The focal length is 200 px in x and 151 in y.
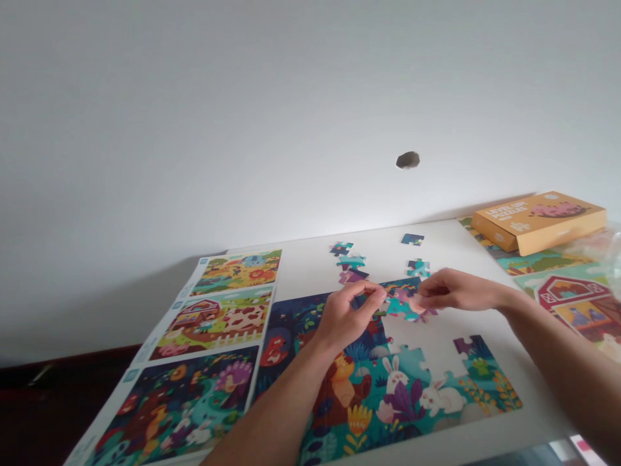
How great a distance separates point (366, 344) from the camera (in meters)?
0.283

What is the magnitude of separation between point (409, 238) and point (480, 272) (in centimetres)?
17.3

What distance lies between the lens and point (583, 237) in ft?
0.807

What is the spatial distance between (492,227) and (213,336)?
0.552 metres

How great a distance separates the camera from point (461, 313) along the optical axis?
26.0 centimetres

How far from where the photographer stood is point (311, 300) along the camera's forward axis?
1.232 ft

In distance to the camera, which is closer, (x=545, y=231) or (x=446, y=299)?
(x=446, y=299)

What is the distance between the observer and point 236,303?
425 mm

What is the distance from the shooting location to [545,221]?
26.2 cm

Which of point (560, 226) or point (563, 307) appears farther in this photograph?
point (560, 226)

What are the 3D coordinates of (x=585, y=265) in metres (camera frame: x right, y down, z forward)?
(0.495, 0.082, 0.227)

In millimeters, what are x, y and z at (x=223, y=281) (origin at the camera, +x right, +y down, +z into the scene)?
(-157, 126, 481)

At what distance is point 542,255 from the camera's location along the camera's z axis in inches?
10.61

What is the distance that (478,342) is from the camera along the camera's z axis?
0.224 m

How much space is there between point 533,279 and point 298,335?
0.414m

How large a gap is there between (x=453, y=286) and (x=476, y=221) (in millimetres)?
263

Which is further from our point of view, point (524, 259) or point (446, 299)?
point (524, 259)

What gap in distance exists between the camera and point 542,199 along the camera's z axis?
0.304m

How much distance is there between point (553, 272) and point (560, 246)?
85mm

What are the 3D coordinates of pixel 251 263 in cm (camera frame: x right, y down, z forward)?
(-11.6, 8.5, 50.2)

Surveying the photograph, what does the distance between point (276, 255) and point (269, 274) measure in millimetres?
61
